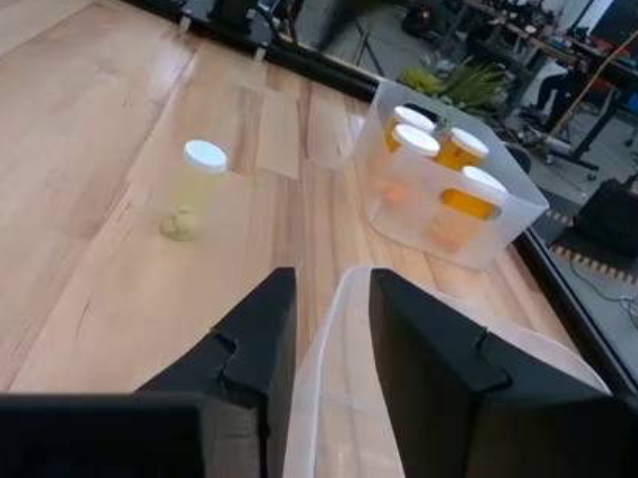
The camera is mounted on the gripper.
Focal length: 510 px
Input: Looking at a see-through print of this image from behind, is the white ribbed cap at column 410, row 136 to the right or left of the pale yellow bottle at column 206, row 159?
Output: left
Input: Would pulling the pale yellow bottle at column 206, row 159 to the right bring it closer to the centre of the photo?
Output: yes
